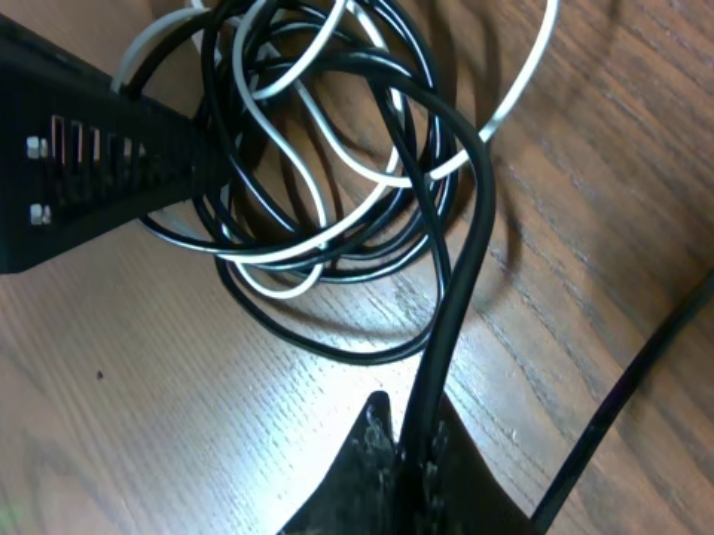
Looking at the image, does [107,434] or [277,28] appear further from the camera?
[107,434]

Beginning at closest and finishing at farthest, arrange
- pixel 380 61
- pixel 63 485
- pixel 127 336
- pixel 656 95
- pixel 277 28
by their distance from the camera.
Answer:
pixel 656 95
pixel 380 61
pixel 277 28
pixel 127 336
pixel 63 485

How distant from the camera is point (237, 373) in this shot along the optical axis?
0.206 meters

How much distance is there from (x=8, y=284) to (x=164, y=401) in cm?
12.7

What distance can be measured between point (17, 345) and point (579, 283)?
0.290 metres

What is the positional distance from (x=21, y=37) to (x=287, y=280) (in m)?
0.111

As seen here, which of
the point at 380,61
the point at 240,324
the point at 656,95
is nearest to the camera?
the point at 656,95

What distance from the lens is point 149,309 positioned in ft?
0.752

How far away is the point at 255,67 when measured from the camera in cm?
17.8

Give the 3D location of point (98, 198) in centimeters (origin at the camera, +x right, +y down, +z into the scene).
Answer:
(-8.3, -2.2, 16.2)

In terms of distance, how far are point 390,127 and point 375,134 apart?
16 millimetres

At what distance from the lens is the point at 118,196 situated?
0.547 ft

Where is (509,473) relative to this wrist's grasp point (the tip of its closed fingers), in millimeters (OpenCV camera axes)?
(42, 33, 58)

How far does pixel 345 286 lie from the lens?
17.9 cm

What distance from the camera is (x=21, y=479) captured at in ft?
0.922

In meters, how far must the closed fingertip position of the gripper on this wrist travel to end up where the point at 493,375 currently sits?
0.070

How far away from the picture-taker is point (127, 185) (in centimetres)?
16.7

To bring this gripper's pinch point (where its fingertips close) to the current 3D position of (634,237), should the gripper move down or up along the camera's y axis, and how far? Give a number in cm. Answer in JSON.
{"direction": "up", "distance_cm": 4.3}

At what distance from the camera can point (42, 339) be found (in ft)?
0.878

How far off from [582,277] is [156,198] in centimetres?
14.6

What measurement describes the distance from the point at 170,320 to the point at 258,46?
0.123 meters

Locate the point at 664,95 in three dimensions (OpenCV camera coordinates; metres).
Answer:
(0.087, -0.049, 0.129)

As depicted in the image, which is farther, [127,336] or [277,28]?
[127,336]

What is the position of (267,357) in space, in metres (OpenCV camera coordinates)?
(-0.036, 0.036, 0.198)

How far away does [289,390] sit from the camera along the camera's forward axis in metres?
0.194

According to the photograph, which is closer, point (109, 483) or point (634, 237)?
point (634, 237)

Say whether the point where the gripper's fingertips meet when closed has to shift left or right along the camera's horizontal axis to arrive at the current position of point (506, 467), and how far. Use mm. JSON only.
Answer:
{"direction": "right", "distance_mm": 41}
